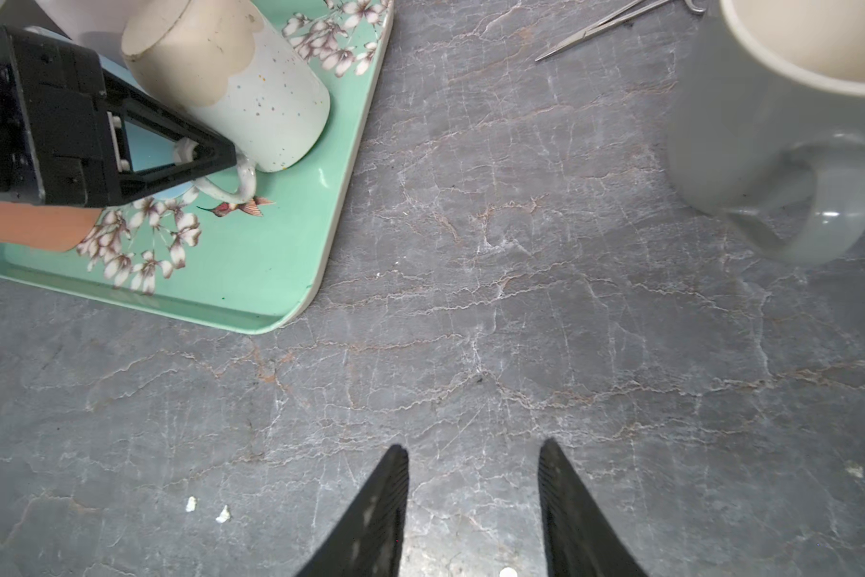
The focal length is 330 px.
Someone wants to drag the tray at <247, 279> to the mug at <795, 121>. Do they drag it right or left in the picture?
right
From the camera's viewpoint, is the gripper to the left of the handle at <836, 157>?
Yes
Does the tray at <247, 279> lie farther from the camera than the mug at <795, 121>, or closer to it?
farther
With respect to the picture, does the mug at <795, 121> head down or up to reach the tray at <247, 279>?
down
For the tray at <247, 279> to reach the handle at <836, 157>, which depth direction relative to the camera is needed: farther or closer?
closer
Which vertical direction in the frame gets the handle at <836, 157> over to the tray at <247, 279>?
down
